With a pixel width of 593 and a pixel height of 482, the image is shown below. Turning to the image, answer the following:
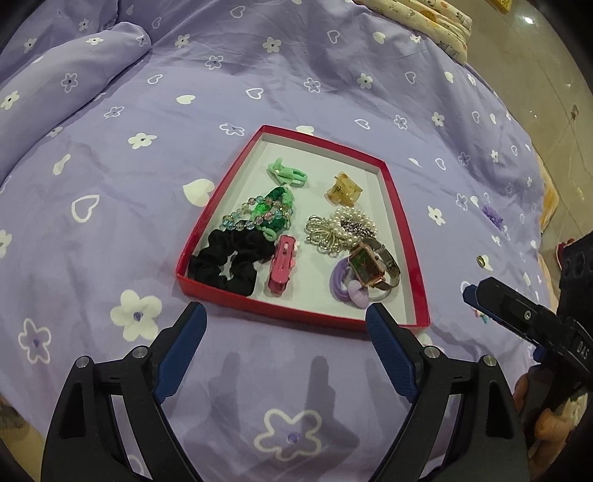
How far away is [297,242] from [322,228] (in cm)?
3.5

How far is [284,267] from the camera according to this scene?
0.192 meters

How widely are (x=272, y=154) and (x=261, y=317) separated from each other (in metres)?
0.247

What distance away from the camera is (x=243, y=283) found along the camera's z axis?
16.8 cm

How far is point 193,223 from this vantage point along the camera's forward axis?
0.211m

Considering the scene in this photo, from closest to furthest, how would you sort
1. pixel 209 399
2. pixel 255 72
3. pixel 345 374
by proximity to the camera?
pixel 209 399 → pixel 345 374 → pixel 255 72

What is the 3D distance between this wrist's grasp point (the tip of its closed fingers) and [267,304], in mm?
25

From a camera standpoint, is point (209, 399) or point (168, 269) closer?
point (209, 399)

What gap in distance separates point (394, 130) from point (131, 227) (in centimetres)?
56.7

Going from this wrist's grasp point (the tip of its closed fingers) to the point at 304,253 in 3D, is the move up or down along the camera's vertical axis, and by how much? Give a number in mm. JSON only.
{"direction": "up", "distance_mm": 26}

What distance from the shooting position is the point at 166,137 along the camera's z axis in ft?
0.909

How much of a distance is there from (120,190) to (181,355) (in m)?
0.220

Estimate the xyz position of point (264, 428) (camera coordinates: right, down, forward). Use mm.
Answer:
(-13, 110, 104)

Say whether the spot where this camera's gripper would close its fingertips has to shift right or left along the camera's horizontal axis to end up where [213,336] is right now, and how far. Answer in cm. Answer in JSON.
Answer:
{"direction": "left", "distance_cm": 5.2}

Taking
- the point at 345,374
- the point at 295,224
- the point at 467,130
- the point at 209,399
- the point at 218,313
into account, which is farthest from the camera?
the point at 467,130

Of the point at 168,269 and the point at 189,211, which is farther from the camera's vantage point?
the point at 189,211

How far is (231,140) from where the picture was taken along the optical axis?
1.013ft

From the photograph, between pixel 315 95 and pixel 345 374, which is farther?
pixel 315 95

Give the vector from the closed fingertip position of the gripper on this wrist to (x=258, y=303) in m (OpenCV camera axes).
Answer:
(-0.019, 0.006, 0.022)

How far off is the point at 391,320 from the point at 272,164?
25.6cm

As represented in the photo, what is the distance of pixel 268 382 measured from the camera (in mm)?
128

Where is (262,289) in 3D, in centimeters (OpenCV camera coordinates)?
(-1.9, 3.8, 18.7)

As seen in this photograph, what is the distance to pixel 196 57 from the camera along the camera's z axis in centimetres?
38.1

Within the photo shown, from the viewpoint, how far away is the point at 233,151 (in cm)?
29.6

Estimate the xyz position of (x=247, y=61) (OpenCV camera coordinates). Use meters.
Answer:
(-0.087, -0.416, 0.394)

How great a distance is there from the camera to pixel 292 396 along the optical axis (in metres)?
0.122

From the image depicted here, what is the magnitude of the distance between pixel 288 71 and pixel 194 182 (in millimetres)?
382
